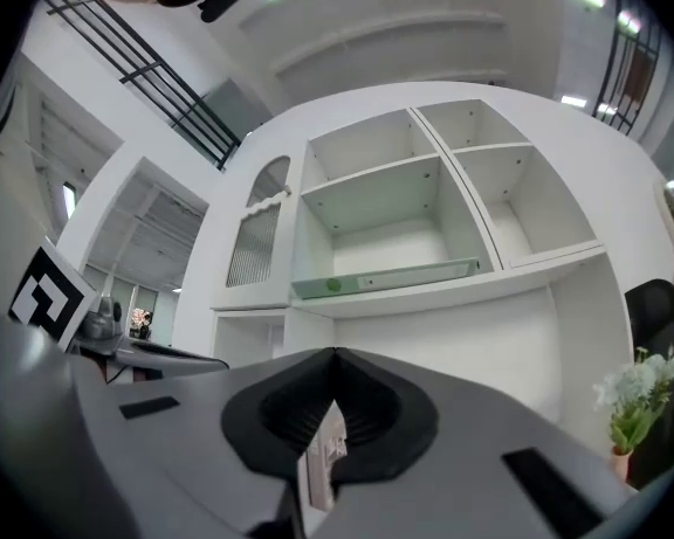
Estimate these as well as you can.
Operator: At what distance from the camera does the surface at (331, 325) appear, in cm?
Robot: It's roughly 53.7cm from the lens.
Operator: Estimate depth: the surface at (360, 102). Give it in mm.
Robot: 1066mm or so.
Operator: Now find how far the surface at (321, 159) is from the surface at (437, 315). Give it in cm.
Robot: Approximately 73.2cm.
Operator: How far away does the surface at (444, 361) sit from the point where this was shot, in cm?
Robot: Close to 40.4cm.
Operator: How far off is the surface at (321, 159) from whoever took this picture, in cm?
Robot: Roughly 67.9cm.
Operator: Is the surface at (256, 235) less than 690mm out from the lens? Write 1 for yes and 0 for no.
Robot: 1
